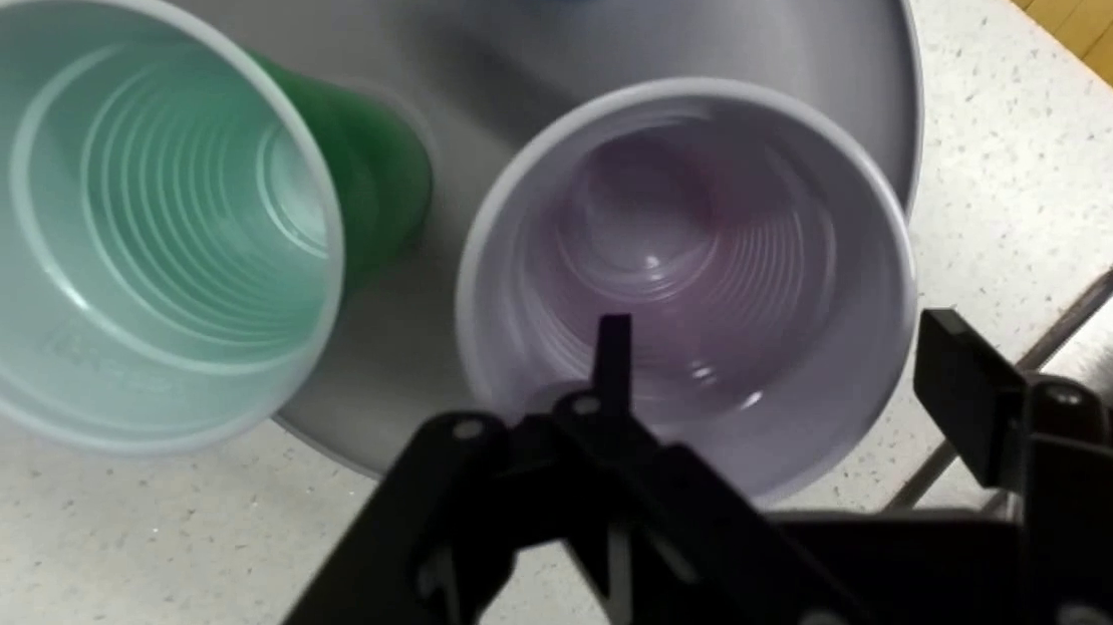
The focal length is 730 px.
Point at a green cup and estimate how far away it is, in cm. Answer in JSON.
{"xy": [215, 186], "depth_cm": 23.0}
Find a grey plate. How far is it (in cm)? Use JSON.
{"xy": [772, 10], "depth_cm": 24.7}
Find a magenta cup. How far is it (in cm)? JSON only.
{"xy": [691, 211], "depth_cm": 23.8}
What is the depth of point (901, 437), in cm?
28.6
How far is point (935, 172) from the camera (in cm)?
26.4
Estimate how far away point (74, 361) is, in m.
0.17
